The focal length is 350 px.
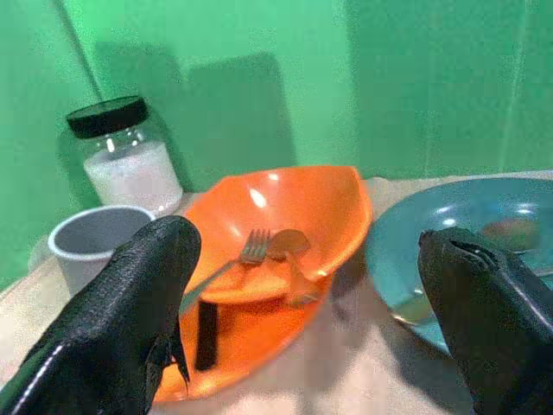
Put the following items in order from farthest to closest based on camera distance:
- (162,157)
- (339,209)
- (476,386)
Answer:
(162,157) > (339,209) > (476,386)

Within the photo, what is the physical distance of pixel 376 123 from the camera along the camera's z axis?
40.8 centimetres

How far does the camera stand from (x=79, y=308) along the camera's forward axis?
60 mm

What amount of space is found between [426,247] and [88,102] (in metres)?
0.509

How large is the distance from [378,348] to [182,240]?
199 mm

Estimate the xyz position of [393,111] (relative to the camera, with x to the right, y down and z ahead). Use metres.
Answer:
(0.128, -0.110, 0.397)

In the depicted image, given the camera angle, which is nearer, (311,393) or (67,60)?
(311,393)

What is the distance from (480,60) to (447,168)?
121 mm

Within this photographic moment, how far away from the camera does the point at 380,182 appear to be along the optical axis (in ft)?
1.425

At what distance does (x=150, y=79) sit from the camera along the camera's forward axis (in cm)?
44.7

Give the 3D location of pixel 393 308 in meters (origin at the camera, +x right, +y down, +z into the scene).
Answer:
(0.075, 0.066, 0.232)

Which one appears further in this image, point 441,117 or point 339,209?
point 441,117

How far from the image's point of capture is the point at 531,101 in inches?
14.21

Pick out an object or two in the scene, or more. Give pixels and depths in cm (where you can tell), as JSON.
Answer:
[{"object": "spoon", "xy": [290, 245], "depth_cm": 33.3}, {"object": "orange plate", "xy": [251, 349]}]

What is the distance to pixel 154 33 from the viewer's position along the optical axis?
415 mm

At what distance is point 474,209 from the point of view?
12.60 inches

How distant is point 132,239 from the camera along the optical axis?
0.080m

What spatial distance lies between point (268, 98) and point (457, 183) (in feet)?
0.762
